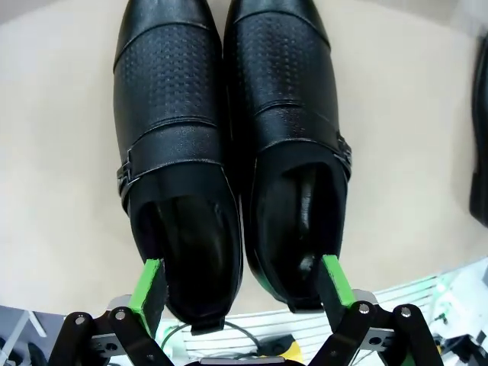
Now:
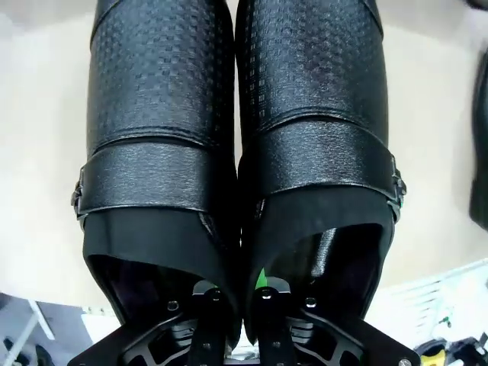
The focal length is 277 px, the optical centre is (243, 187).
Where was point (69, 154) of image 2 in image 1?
[31, 150]
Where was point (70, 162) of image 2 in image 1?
[32, 159]
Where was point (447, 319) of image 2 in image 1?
[443, 316]
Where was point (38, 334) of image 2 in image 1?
[30, 331]
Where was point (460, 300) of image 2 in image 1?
[457, 296]
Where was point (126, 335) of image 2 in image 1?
on the gripper
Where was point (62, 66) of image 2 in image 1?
[22, 56]
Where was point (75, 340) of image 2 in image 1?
hidden
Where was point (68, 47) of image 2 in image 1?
[28, 36]
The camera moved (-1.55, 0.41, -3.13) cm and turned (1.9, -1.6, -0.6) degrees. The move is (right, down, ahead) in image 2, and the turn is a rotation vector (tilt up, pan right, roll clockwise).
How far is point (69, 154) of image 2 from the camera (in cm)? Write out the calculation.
In image 1: (31, 150)
Lens distortion: too large to triangulate
Depth by eye ≈ 24.1 cm
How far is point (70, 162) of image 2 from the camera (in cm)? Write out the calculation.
In image 1: (32, 159)
Lens distortion: too large to triangulate
Depth by eye ≈ 24.4 cm
